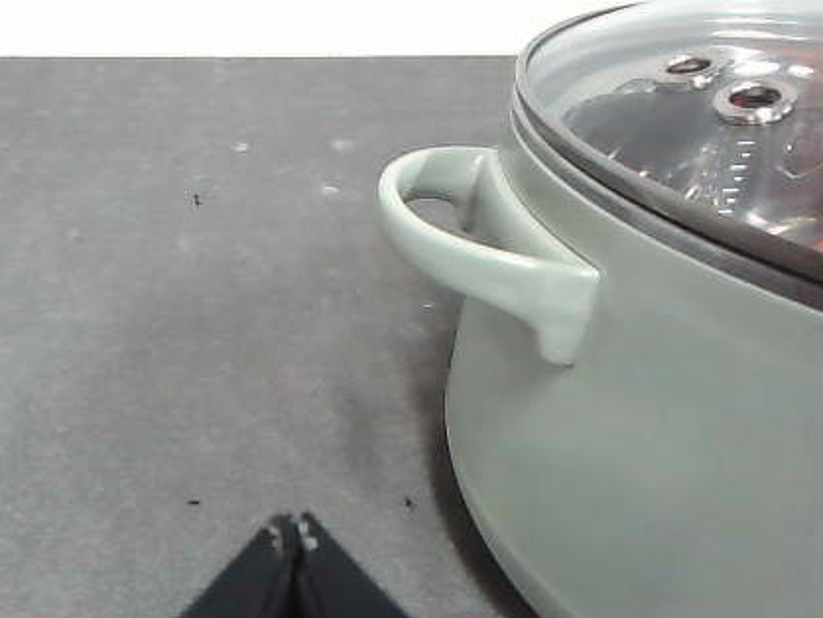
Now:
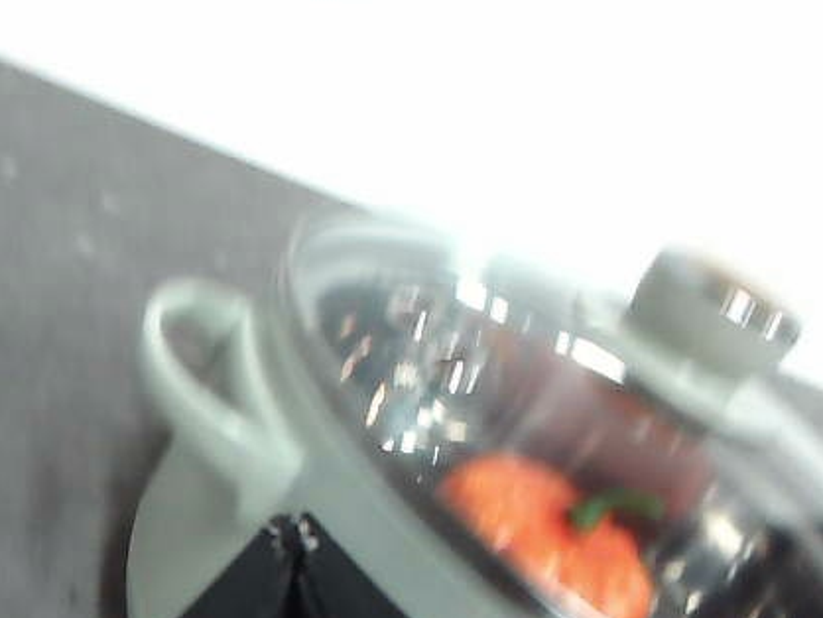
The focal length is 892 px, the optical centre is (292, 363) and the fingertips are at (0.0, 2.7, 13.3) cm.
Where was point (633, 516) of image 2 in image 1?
out of view
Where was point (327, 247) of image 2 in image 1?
[560, 53]
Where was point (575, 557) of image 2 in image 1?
out of view
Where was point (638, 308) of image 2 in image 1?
out of view
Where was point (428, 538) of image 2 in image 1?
[808, 294]
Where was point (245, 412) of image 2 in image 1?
[519, 246]
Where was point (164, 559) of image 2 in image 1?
[483, 437]
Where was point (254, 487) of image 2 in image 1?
[552, 311]
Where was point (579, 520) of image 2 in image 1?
out of view
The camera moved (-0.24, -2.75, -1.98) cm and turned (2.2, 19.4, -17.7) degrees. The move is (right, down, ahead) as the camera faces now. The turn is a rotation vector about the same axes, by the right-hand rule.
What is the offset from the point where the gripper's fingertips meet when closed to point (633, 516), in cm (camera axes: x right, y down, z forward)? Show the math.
In image 1: out of view, so can't triangulate
Depth by eye ~ 33.0 cm
Right of the camera = (x - centre x) * depth / focal length = (633 - 292) * 33.0 / 892 = 12.6 cm
Down from the camera = (y - centre y) * depth / focal length = (516 - 363) * 33.0 / 892 = 5.7 cm
From the fingertips = (right, down, depth) - fingertips = (12.6, 5.7, 33.0) - (0.0, 2.7, 13.3) = (12.6, 3.0, 19.7) cm
Would the fingertips close on that exact spot? no
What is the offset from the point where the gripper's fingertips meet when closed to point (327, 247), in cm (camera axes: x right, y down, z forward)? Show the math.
In image 1: (560, 53)
Lens distortion: small
With the camera's turn undone = (560, 53) rotated by (-2.2, -19.4, 17.7) degrees = (324, 151)
Parallax in y = 151 - 247 = -96 px
Pixels from centre = 151 - 363 = -212 px
Depth = (focal length * move down - pixels from centre * move ahead) / parallax = (892 * (-2.75) - (-212) * (-1.98)) / (-96) = (-2453 - 419.76) / (-96) = -2872.76 / (-96) = 29.9 cm
Right of the camera = (x - centre x) * depth / focal length = (327 - 292) * 29.9 / 892 = 1.2 cm
Down from the camera = (y - centre y) * depth / focal length = (247 - 363) * 29.9 / 892 = -3.9 cm
From the fingertips = (right, down, depth) - fingertips = (1.2, -3.9, 29.9) - (0.0, 2.7, 13.3) = (1.2, -6.6, 16.6) cm
Would the fingertips close on that exact spot? no
